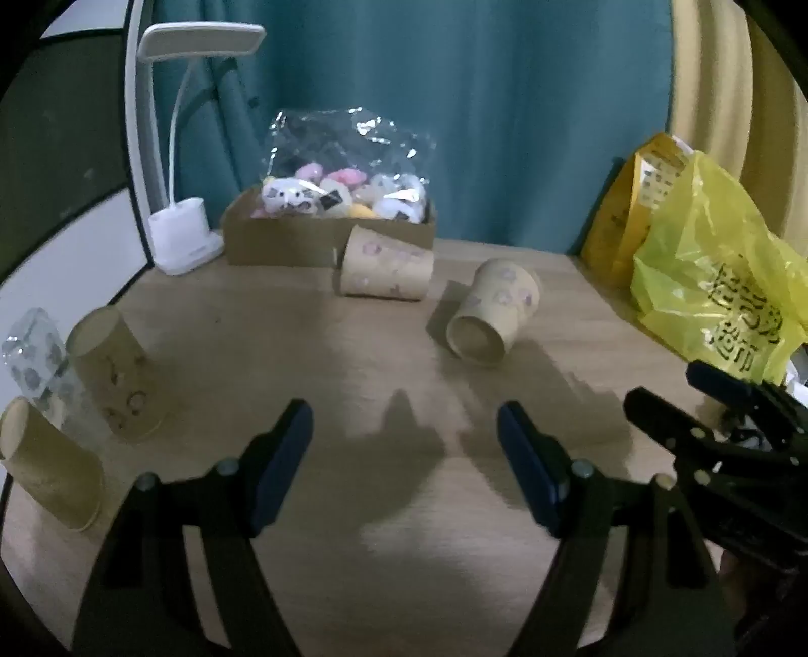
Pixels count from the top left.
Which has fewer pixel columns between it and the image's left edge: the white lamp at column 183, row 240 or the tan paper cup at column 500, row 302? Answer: the white lamp
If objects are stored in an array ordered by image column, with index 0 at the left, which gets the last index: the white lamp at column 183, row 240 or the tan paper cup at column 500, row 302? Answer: the tan paper cup
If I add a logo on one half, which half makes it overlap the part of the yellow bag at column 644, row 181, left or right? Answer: right
